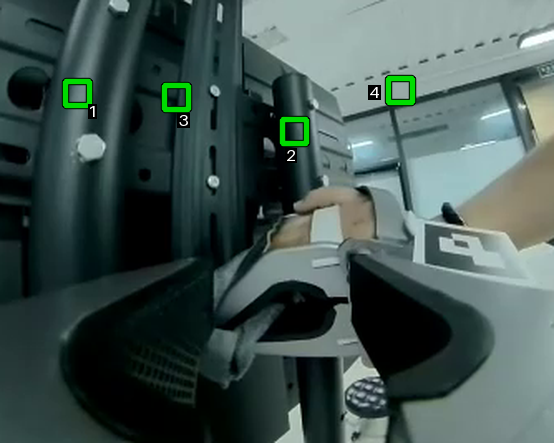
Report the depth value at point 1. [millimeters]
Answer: 97 mm.
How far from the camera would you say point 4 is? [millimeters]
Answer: 2837 mm.
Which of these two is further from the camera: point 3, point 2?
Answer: Point 2.
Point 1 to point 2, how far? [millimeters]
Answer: 209 mm.
